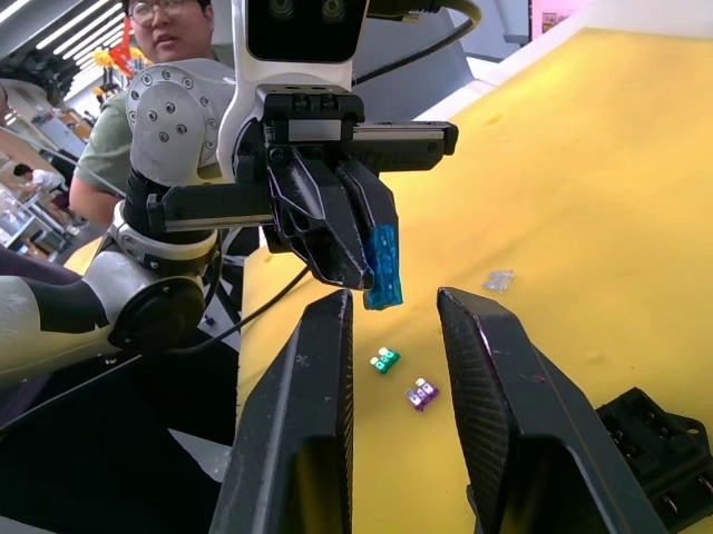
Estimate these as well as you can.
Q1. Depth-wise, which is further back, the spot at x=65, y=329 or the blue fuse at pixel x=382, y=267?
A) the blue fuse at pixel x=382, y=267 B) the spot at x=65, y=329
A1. B) the spot at x=65, y=329

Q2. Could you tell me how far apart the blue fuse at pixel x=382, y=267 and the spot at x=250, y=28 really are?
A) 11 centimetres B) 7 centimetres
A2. A) 11 centimetres

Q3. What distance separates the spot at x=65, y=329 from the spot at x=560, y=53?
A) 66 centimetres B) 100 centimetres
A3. A) 66 centimetres

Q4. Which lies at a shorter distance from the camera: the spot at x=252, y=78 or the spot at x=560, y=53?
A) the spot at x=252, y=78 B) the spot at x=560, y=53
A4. A) the spot at x=252, y=78

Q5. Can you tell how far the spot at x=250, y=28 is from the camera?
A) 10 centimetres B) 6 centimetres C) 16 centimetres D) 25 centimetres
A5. C) 16 centimetres

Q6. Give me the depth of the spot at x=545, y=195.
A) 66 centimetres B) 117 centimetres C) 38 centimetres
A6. C) 38 centimetres

